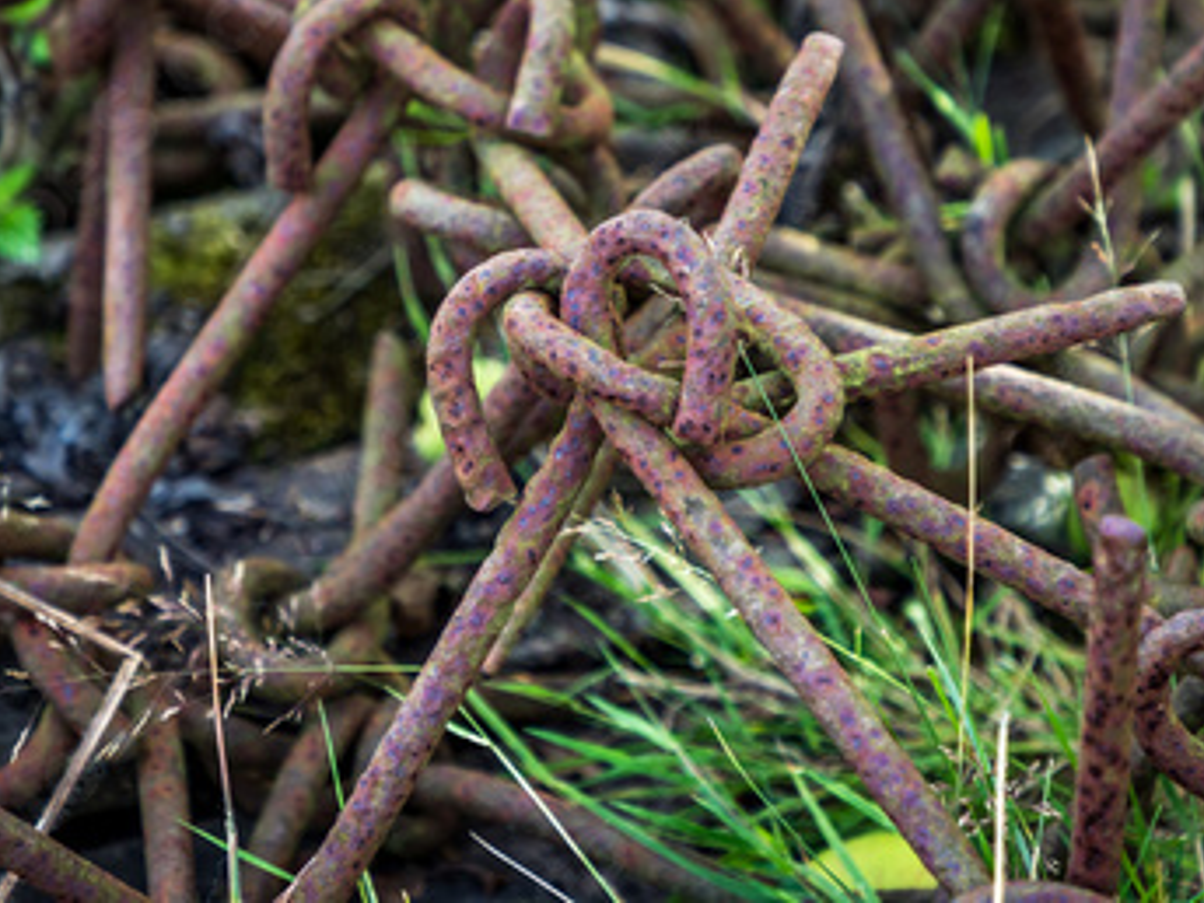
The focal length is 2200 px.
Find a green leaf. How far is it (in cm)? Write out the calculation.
Position in the image: (876, 862)
Endpoints: (813, 859), (932, 876)
Size in pixels = sqrt((932 - 813)^2 + (876 - 859)^2) = 120 px
Actual size ≈ 4.4 cm
Depth = focal length * actual size / size in pixels = 2200 * 4.4 / 120 = 80.7 cm
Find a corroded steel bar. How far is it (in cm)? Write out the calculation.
Position in the image: (799, 649)
Endpoints: (589, 334), (967, 887)
Size in pixels = sqrt((967 - 589)^2 + (887 - 334)^2) = 670 px
Actual size ≈ 19.9 cm
Depth = focal length * actual size / size in pixels = 2200 * 19.9 / 670 = 65.3 cm
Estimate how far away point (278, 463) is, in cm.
99.4
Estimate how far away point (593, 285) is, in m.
0.676
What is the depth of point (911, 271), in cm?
88.8
